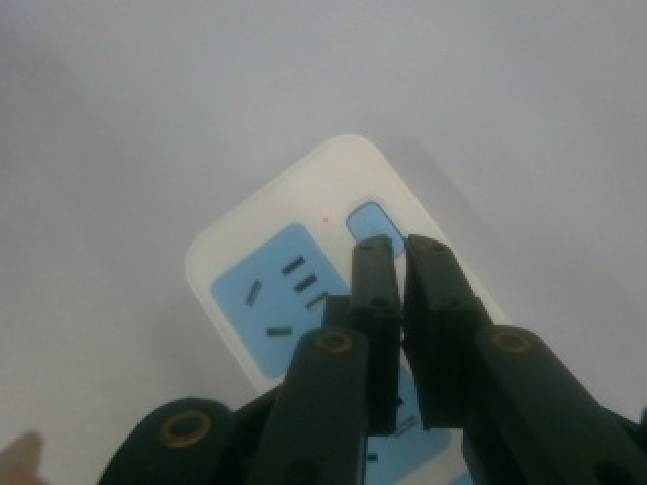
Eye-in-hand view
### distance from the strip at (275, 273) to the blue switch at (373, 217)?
0.033 metres

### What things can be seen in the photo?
A power strip, a dark gripper and a pale surface

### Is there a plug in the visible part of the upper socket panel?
No, no plug is there

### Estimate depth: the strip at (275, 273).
0.132 metres

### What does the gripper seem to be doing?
It seems to be reaching to press the switch on a power strip.

